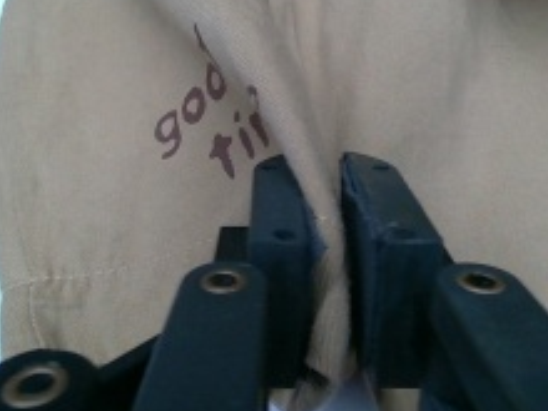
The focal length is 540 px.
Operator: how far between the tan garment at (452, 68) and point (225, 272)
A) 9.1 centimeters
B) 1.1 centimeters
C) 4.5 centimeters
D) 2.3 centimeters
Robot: A) 9.1 centimeters
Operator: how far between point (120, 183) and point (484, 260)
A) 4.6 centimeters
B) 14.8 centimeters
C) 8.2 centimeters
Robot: C) 8.2 centimeters
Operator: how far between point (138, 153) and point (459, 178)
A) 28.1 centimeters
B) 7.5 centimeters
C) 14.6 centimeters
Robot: B) 7.5 centimeters
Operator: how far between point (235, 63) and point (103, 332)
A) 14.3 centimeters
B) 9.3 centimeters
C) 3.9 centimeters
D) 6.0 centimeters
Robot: D) 6.0 centimeters
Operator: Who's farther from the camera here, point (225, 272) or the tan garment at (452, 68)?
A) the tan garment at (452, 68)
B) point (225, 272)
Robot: A) the tan garment at (452, 68)
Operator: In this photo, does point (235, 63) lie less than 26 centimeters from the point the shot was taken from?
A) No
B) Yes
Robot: B) Yes
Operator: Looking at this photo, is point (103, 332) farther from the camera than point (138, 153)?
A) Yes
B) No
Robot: B) No
